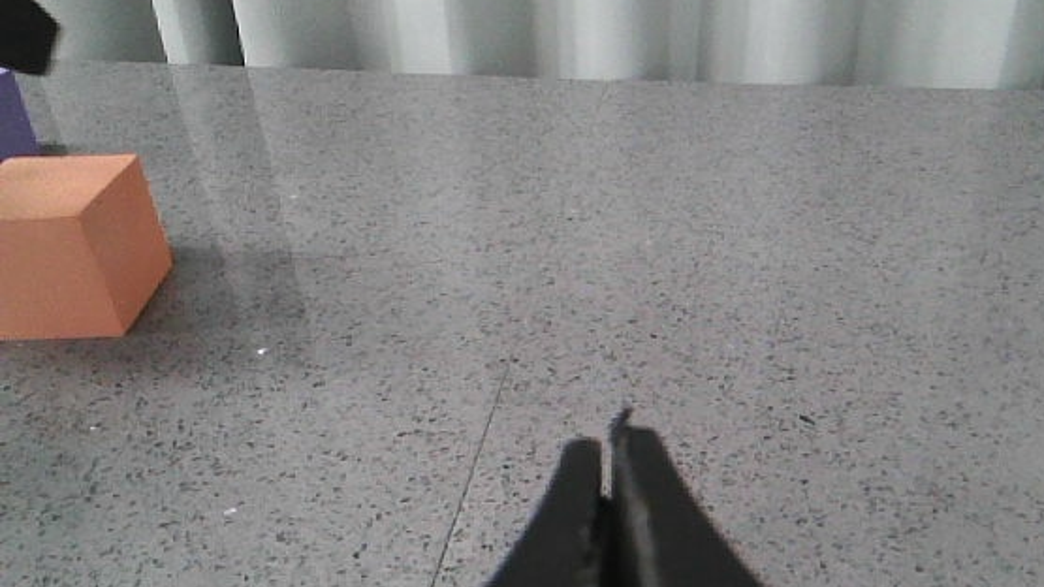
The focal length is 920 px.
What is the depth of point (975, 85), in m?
0.660
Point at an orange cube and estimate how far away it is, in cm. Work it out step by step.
Position in the image: (85, 256)
Edges: (85, 157), (85, 335)
Span in pixels = 335 − 157 = 178 px
Actual span ≈ 8.1 cm
Distance = focal length × actual span ÷ span in pixels = 920 × 8.1 ÷ 178 = 41.9 cm
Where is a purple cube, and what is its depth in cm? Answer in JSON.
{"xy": [19, 140], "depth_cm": 54.6}
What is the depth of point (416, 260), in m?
0.467
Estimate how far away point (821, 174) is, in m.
0.542
